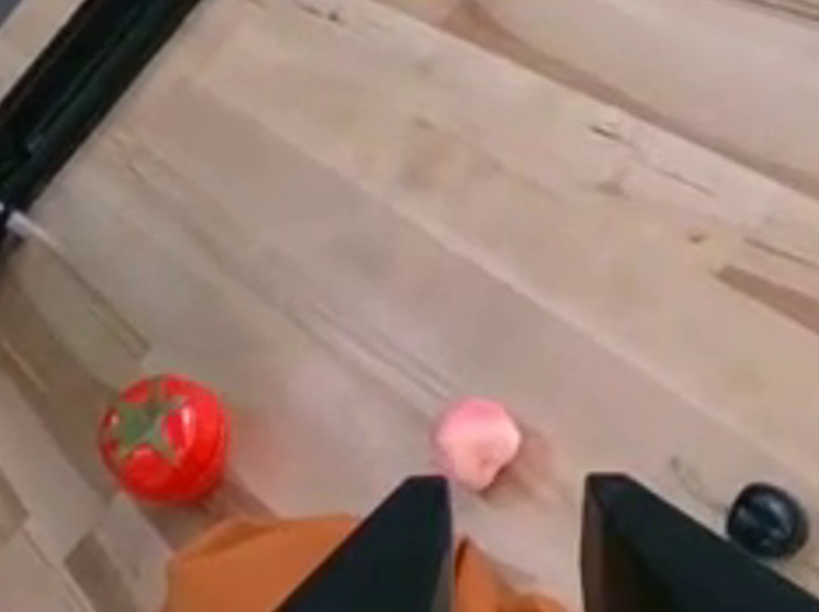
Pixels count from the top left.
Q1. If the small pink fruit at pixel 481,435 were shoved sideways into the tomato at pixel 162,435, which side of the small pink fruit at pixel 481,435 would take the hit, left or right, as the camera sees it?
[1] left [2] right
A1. [1]

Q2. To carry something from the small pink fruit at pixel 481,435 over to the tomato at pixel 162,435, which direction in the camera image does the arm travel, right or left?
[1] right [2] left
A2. [2]

